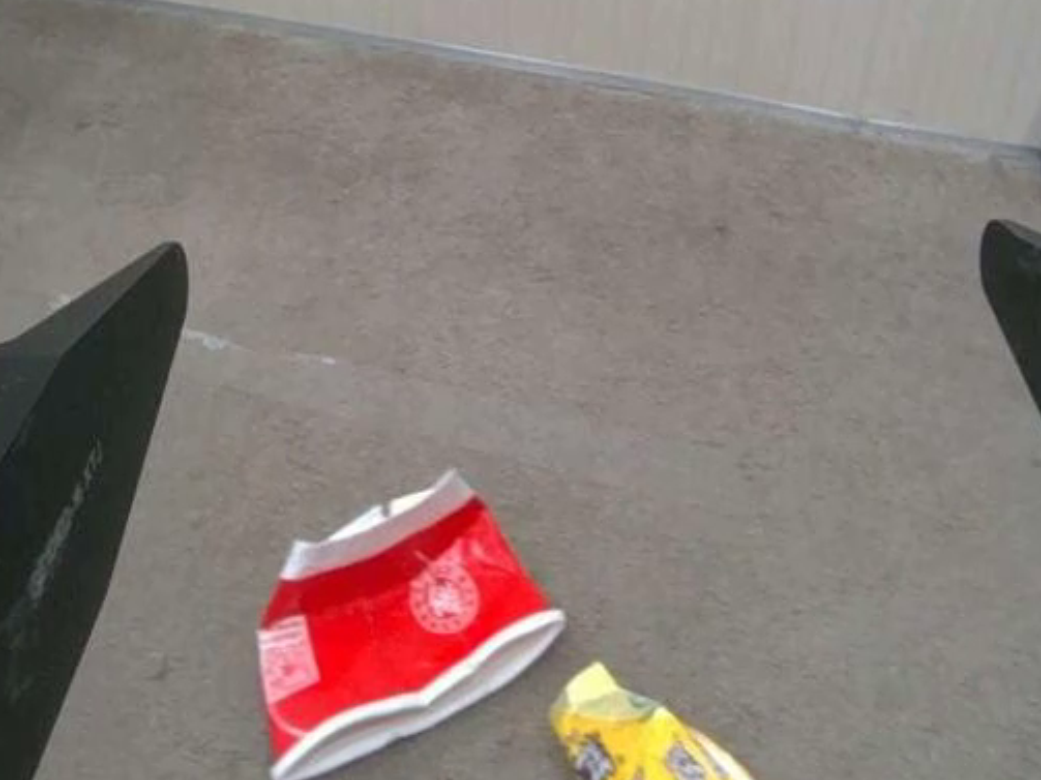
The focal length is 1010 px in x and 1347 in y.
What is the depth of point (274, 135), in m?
0.954
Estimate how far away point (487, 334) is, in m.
0.780
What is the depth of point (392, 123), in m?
0.986
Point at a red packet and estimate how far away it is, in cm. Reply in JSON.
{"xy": [402, 621], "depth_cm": 57.1}
